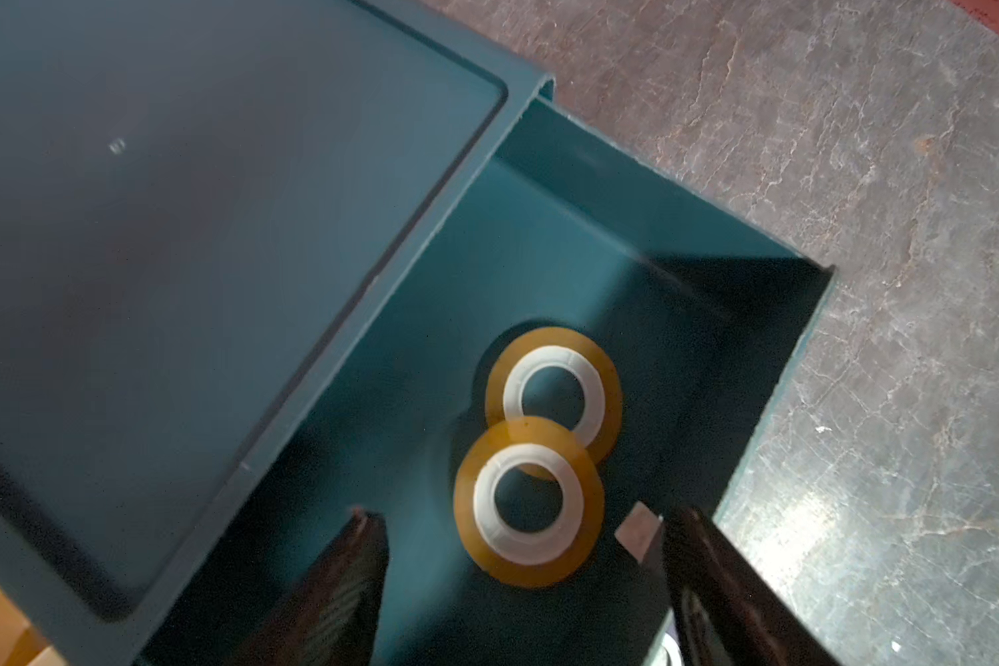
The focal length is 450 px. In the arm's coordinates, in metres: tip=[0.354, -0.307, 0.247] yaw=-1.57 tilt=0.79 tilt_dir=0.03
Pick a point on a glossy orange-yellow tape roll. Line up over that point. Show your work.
Glossy orange-yellow tape roll: pixel (529, 559)
Going straight down, the gripper lands at: (532, 488)
Gap right in the picture: about -0.001 m
Gap up in the picture: about -0.021 m
Picture right, in the arm's axes = (cos(yaw), sin(yaw)) = (cos(-1.57), sin(-1.57)) = (0.001, -1.000)
Picture up, in the arm's axes = (-sin(yaw), cos(yaw)) = (1.000, 0.001)
Move = gap right * picture right + gap up * picture up = -0.001 * (0.001, -1.000) + (-0.021) * (1.000, 0.001) = (-0.021, 0.001) m
Target = tip + move = (0.354, -0.307) + (-0.021, 0.001) = (0.333, -0.306) m
Length of the move = sqrt((-0.021)^2 + 0.001^2) = 0.021 m
Lined up already (within 0.02 m)? 0.021 >= 0.02, so no
